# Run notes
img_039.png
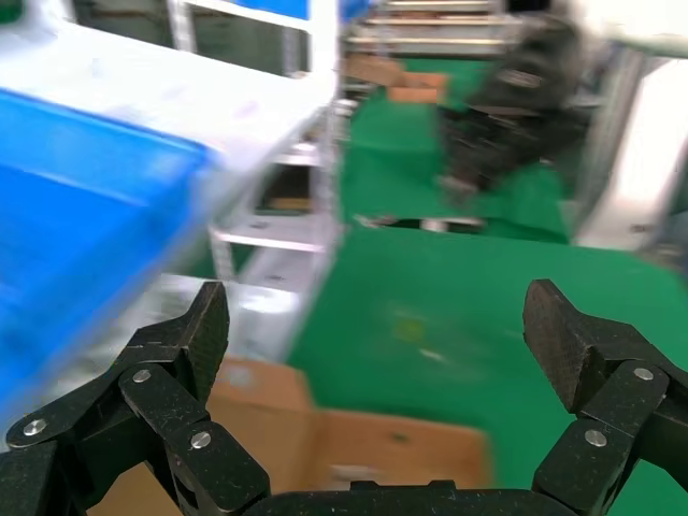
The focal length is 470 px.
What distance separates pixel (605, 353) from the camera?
0.115 m
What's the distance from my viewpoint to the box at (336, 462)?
0.492 m
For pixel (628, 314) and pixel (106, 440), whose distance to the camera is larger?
pixel (628, 314)
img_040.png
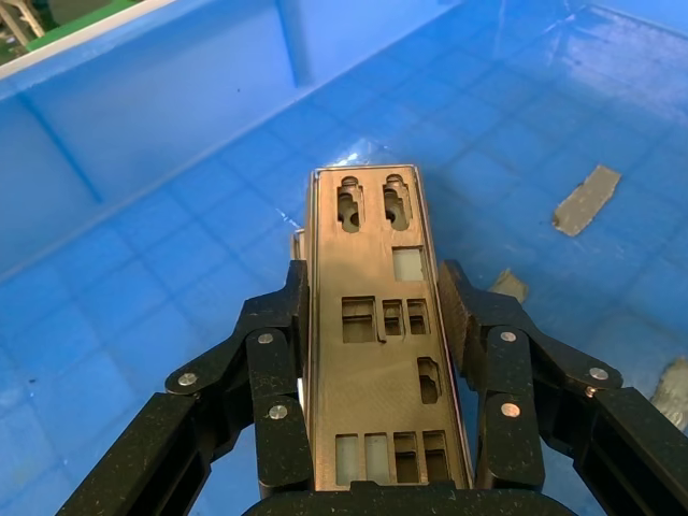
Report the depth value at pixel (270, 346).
0.114 m
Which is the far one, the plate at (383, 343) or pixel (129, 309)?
pixel (129, 309)
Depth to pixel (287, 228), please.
0.227 m
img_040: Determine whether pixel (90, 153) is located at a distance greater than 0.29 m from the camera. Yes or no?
no
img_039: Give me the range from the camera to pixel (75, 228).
0.375 m
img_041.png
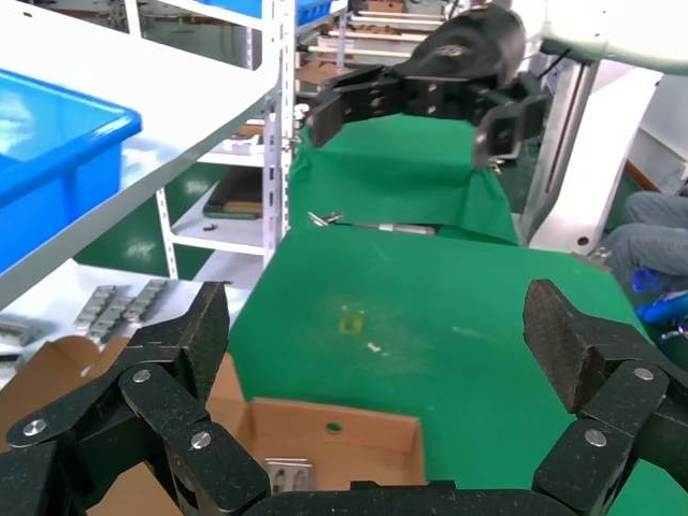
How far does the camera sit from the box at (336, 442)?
0.490 m
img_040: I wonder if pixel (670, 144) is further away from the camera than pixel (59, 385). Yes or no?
yes
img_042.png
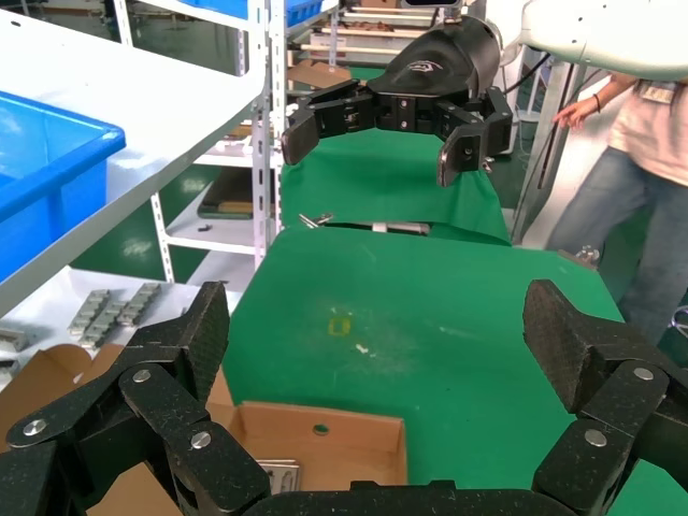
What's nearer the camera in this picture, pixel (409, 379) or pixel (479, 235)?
pixel (409, 379)
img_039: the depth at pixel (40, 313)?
0.237 m
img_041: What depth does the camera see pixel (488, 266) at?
0.798 m
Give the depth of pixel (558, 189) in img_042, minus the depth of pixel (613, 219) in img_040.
1.608 m
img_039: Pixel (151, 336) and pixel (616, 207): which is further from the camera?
pixel (616, 207)
